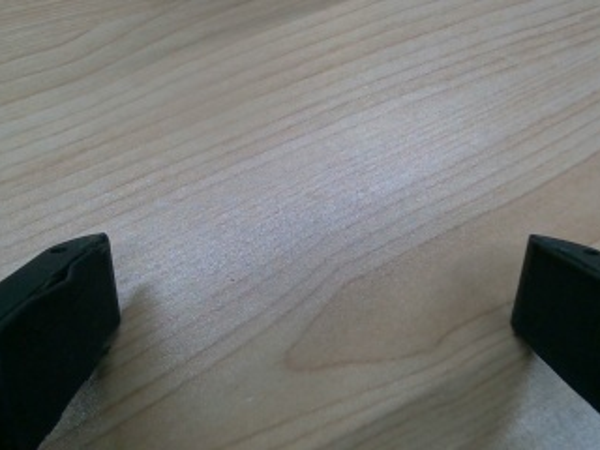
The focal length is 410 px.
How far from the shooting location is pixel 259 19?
0.143m

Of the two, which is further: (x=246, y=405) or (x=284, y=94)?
(x=284, y=94)

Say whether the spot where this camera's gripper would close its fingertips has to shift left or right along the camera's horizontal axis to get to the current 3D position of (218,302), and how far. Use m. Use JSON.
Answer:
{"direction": "left", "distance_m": 0.022}

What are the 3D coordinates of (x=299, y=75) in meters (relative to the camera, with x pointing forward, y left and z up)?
(0.132, 0.001, 0.048)

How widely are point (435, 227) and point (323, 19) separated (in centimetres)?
8.6

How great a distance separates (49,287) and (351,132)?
0.090 metres

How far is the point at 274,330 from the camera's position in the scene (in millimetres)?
95

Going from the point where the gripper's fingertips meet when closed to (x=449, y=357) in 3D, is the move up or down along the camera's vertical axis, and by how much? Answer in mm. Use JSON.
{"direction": "down", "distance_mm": 23}

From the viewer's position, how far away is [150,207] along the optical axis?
0.107 metres

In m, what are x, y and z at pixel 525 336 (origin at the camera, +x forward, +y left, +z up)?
(0.095, -0.051, -0.025)

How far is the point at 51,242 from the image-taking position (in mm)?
101

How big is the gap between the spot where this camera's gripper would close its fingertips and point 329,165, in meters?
0.025

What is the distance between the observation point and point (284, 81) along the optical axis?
0.131m

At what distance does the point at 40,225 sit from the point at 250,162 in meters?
0.059

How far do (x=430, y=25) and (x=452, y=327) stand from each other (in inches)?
4.20

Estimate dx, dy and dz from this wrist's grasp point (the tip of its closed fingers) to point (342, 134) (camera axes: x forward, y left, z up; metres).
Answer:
(0.009, -0.010, 0.035)

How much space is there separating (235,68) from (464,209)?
83 mm

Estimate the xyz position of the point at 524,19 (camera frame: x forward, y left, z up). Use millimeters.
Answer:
(150, -80, 74)

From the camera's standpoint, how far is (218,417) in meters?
0.086

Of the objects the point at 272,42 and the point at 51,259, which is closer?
the point at 51,259

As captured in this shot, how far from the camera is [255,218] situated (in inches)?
4.25

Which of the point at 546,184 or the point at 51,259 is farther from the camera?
the point at 546,184

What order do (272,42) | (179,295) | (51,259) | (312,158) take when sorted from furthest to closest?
(272,42)
(312,158)
(179,295)
(51,259)

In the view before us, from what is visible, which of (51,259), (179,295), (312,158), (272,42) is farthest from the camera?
(272,42)

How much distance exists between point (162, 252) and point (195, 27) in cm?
8.5

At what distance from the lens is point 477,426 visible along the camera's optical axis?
89 mm

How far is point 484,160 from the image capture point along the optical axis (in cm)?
12.1
